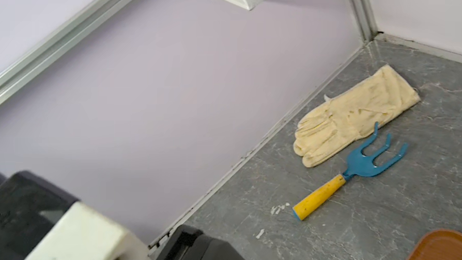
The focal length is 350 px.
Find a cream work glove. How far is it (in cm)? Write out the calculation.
Pixel: (352, 119)
Opposite edges: (294, 151), (407, 82)
Size in the image = sqrt((407 - 294)^2 + (151 - 82)^2) = 132 px
True size: about 24.7 cm
Depth = focal length * true size / size in the image = 350 * 24.7 / 132 = 65.5 cm
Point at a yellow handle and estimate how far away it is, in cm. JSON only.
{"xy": [321, 197], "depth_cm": 58.8}
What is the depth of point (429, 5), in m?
0.669
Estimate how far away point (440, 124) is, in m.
0.584
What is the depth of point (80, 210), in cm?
11.1
